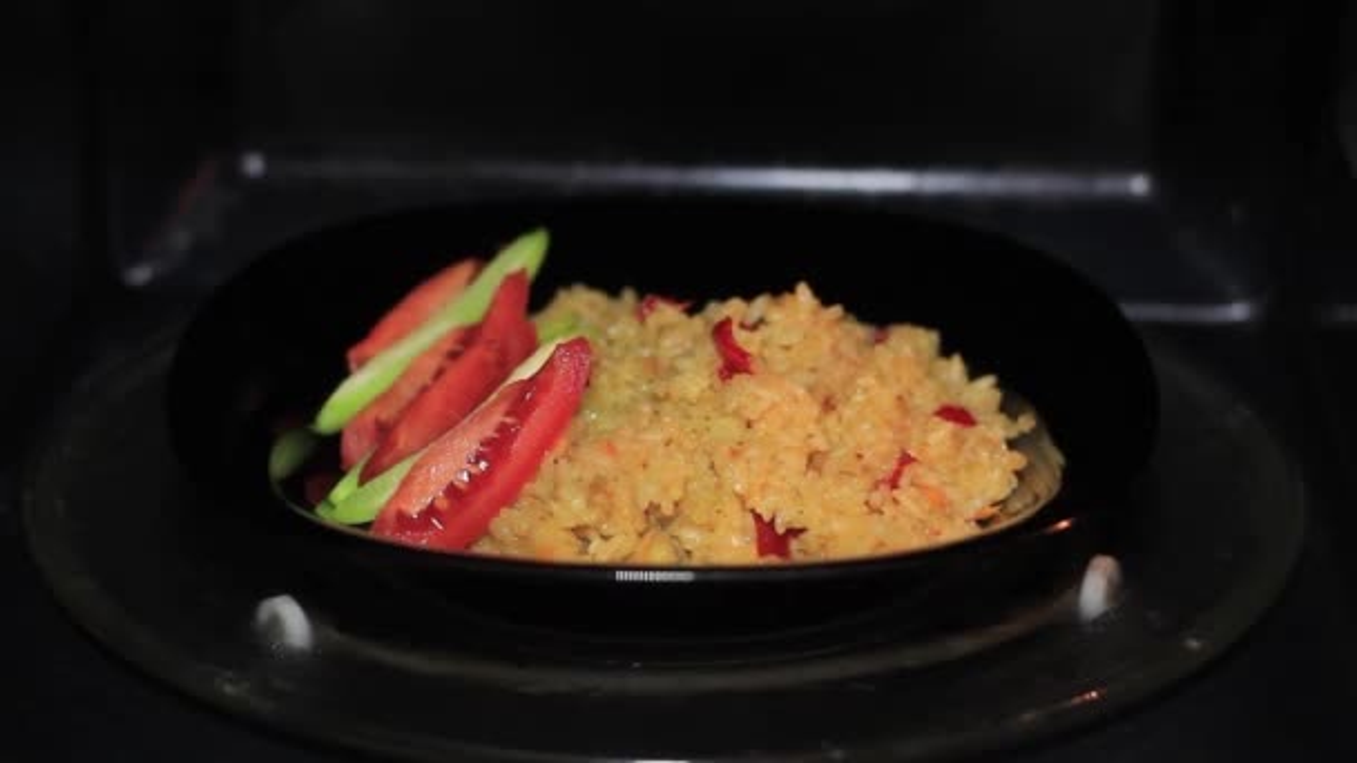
Q: How long is the black plate at pixel (686, 259) physically? Give it in mm.
A: 212 mm
Q: Compute the norm of the vector from the black plate at pixel (686, 259) to the red tomato wedge at pixel (487, 456). Give it in mm.
A: 117 mm
Q: Report the depth value at the food on plate at pixel (659, 427). Give it in mm.
A: 624 mm
Q: What is the longest measurement of the food on plate at pixel (659, 427)? Give it in mm.
A: 145 mm
